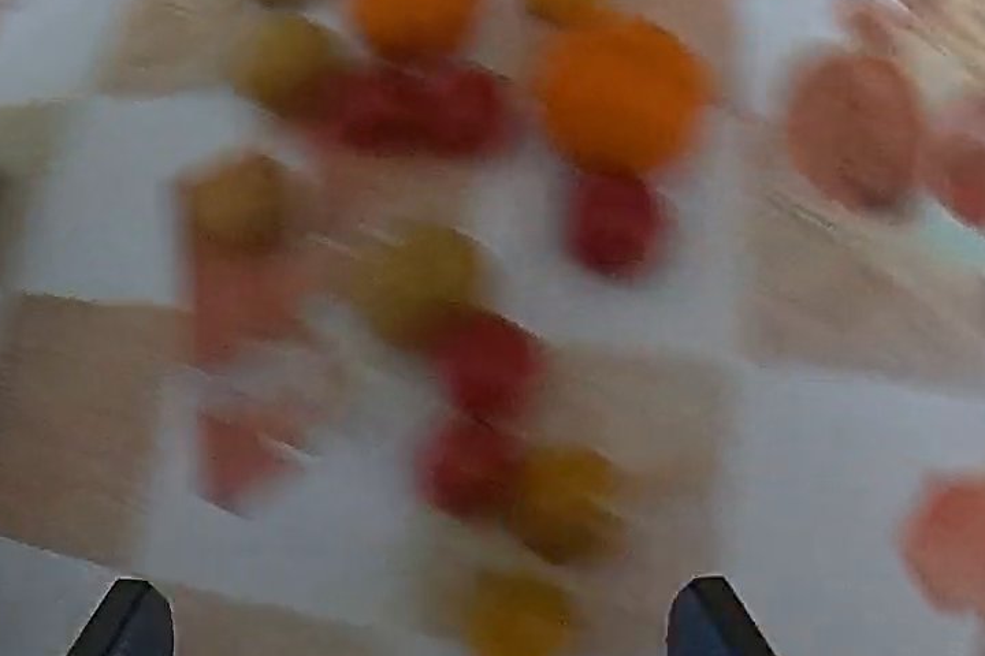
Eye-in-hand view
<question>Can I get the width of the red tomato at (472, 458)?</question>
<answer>approximately 0.7 inches</answer>
